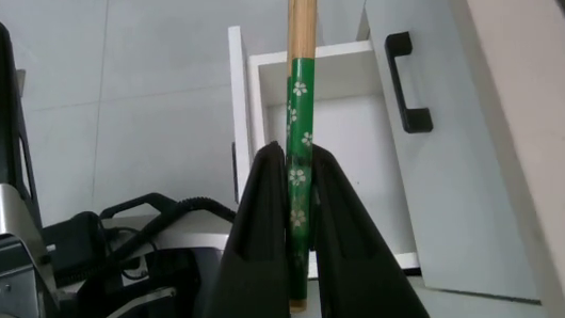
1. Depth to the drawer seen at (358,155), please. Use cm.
I'd estimate 60.1 cm.
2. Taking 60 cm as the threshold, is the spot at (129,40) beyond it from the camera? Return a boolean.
True
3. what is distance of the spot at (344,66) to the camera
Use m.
It's about 0.549 m away.
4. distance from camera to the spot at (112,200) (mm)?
It's roughly 998 mm from the lens.
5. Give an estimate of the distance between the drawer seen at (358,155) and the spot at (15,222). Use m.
roughly 0.480 m
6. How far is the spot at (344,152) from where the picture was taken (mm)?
The camera is 605 mm from the spot at (344,152).
